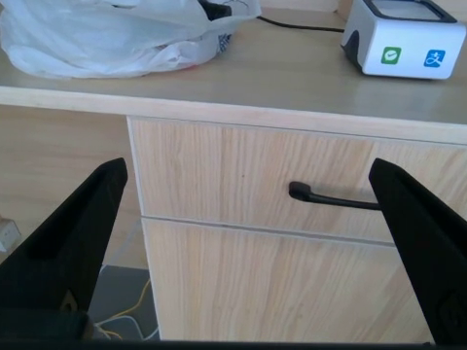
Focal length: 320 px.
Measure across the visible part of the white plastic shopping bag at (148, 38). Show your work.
Physical size ≈ 23.9 cm
Edges: (1, 38), (230, 38)
Size in pixels = 230 - 1 = 229 px
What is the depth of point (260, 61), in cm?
35.4
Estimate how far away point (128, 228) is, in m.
1.06
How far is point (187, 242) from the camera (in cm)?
40.6
